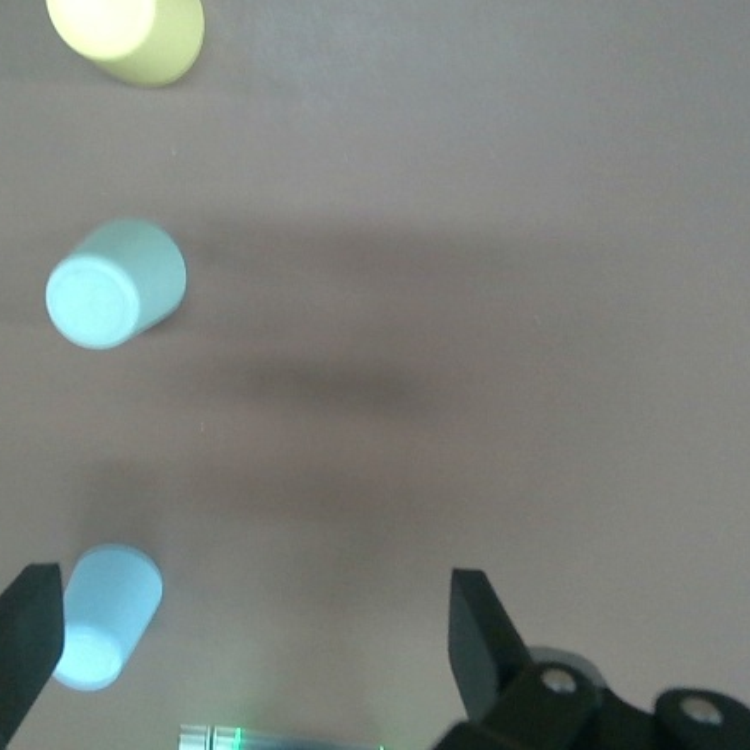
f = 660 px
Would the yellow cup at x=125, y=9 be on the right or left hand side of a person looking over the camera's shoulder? Left.
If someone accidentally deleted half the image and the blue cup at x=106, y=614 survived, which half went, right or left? Right.
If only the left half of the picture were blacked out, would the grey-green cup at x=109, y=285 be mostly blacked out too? Yes.
